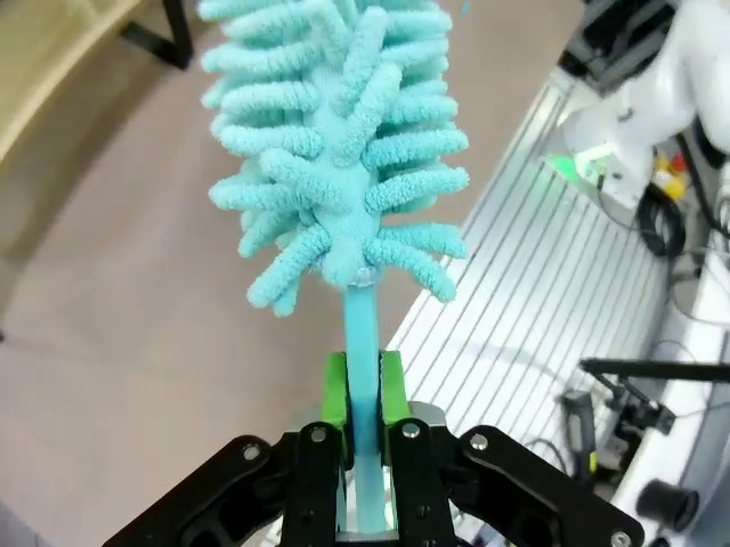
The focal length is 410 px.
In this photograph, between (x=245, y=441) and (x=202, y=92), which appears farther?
(x=202, y=92)

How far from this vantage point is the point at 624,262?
0.703 meters

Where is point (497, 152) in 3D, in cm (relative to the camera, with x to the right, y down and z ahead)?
(17.3, -16.7, 50.6)

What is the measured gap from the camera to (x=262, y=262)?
434 millimetres

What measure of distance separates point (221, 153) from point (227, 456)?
1.339ft

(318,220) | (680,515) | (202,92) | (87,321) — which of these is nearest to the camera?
(318,220)

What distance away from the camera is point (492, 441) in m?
0.101

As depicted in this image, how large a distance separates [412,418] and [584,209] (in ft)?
2.371

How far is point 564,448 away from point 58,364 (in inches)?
30.56

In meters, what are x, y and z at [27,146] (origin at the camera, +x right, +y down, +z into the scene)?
(-0.429, -0.170, 0.381)

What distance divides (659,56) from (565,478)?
67.5cm

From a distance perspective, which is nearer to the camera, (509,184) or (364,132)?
(364,132)

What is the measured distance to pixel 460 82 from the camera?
50.5 centimetres

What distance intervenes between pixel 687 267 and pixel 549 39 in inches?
21.59

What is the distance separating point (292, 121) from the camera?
0.110 m

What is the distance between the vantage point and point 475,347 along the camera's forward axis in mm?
625

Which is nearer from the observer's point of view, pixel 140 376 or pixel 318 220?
pixel 318 220

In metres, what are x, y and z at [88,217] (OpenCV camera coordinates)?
(-0.316, -0.071, 0.395)

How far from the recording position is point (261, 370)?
16.65 inches

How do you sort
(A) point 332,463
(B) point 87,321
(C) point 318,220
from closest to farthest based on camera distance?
(A) point 332,463, (C) point 318,220, (B) point 87,321

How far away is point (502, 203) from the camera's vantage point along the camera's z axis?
2.170ft

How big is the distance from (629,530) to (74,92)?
62.0 centimetres

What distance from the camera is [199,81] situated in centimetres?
43.5
